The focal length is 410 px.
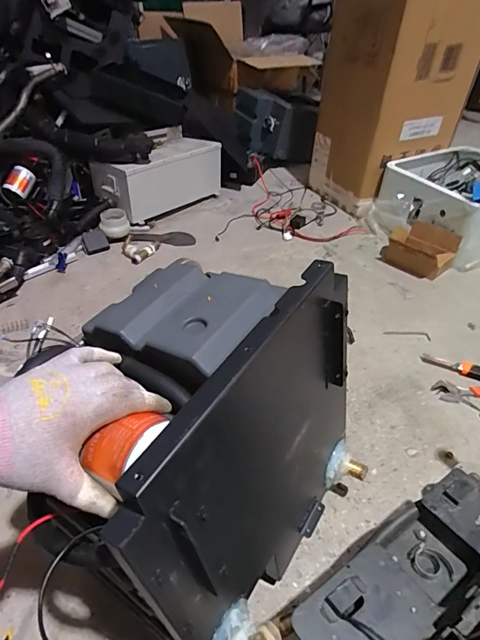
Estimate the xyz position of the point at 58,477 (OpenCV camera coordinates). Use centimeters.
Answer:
(-14.0, 12.1, 30.3)

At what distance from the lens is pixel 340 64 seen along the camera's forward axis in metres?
1.53

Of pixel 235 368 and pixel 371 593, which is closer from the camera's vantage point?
pixel 235 368

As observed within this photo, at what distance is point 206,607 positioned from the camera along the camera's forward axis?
1.291ft

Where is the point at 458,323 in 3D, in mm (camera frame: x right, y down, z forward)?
(556, 11, 1090)

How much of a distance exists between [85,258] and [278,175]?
105.0 centimetres

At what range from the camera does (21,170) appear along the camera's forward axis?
1.29m

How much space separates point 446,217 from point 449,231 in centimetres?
4.6

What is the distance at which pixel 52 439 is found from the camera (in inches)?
11.67

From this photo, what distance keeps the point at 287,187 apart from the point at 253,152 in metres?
0.28

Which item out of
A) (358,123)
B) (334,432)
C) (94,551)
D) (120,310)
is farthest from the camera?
(358,123)

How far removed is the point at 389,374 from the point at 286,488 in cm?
51.3

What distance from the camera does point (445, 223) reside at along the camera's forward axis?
4.269 feet

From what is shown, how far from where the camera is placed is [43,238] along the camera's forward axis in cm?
125.3

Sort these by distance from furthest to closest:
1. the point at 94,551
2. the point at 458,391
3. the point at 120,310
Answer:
the point at 458,391 > the point at 120,310 > the point at 94,551

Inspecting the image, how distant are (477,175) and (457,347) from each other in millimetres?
726

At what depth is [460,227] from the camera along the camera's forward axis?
1259 millimetres

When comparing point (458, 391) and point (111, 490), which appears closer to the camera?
point (111, 490)

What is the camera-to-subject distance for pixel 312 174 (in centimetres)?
175.7

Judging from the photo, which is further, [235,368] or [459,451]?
[459,451]

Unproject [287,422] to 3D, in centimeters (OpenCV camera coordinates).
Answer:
(5.3, 11.9, 47.6)

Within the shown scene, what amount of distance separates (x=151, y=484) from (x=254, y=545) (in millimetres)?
272

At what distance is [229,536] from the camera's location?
41.5 cm
